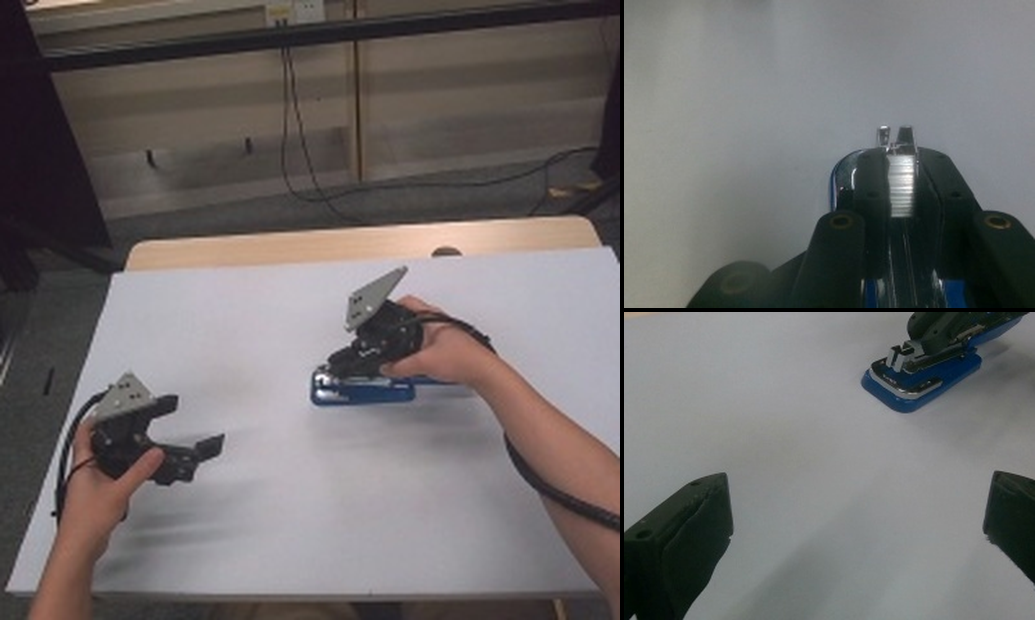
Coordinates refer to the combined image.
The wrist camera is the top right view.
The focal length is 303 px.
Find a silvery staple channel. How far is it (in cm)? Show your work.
Pixel: (900, 190)
Edges: (900, 154), (900, 217)
Apparent size = 217 − 154 = 63 px
Physical size ≈ 1.9 cm
Depth = focal length × physical size ÷ apparent size = 303 × 1.9 ÷ 63 = 9.1 cm
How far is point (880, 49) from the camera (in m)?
0.199
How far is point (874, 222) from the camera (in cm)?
7.5
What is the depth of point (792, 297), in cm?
5.0
